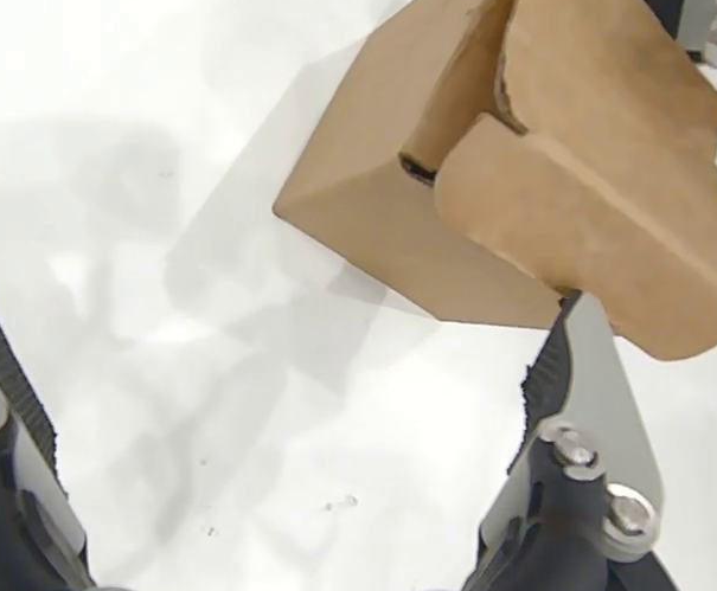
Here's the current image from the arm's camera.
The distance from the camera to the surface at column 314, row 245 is 19.9 cm.
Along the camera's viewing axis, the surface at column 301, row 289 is 19.7 cm out.
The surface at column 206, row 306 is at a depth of 18.1 cm.
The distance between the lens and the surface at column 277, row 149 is 19.3 cm.
